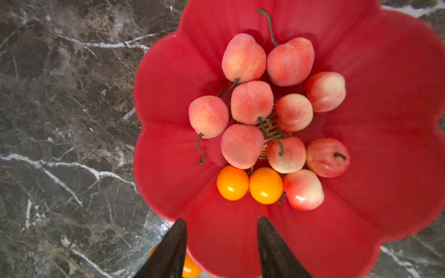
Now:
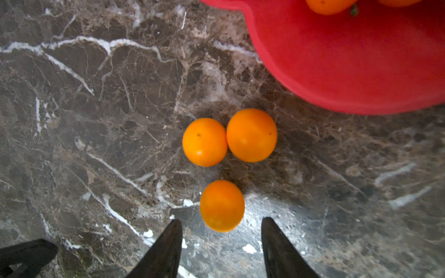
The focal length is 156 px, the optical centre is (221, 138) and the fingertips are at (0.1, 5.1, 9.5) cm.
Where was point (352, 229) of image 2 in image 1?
out of view
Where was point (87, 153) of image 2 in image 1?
[71, 249]
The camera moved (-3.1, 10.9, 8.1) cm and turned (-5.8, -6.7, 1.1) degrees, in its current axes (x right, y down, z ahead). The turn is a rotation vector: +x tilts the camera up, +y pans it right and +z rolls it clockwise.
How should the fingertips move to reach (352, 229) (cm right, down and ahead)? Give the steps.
Match in image 1: out of view, so can't triangulate
Estimated depth ≈ 10.9 cm
Right of the camera ≈ 9.2 cm
Down from the camera ≈ 5.9 cm
From the fingertips = (right, down, depth) − fingertips = (9.2, 5.9, 10.9) − (0.1, 5.1, 9.5) = (9.1, 0.8, 1.4) cm
Between the fingers? no
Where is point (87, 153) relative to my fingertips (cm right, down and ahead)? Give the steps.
Match in image 1: (71, 249)
Lens distortion: small, but non-square pixels can throw off triangulation
Estimated depth ≈ 17.1 cm
Right of the camera = (x − centre x) × depth / focal length = (87 − 221) × 17.1 / 156 = -14.7 cm
Down from the camera = (y − centre y) × depth / focal length = (153 − 138) × 17.1 / 156 = 1.6 cm
From the fingertips = (right, down, depth) − fingertips = (-14.7, 1.6, 17.1) − (0.1, 5.1, 9.5) = (-14.8, -3.5, 7.6) cm
Between the fingers? no
